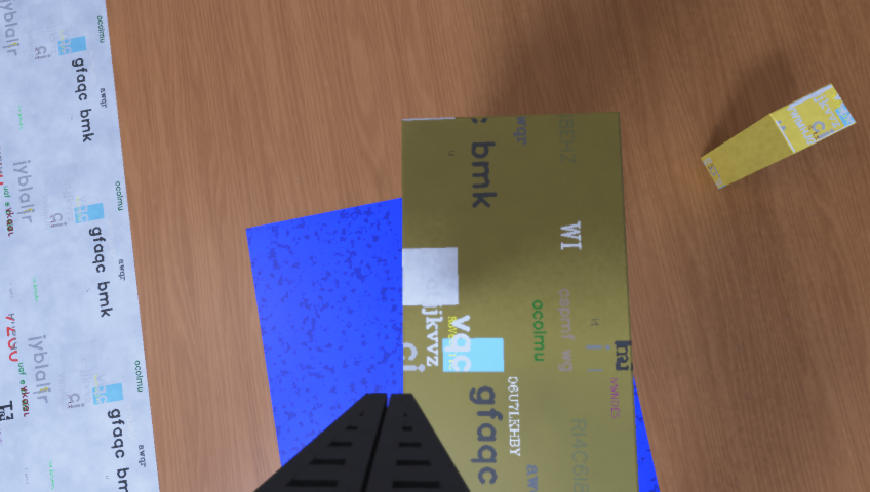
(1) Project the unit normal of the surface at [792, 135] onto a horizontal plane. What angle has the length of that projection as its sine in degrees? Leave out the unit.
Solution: 1
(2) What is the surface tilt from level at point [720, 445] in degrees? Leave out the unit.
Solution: 0
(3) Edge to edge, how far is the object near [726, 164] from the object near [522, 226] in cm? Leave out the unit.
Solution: 11.7
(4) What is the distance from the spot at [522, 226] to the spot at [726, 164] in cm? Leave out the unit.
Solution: 24.1
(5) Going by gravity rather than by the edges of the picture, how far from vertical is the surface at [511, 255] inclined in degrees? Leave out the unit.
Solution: 90
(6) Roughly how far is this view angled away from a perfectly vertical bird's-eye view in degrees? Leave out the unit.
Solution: 7
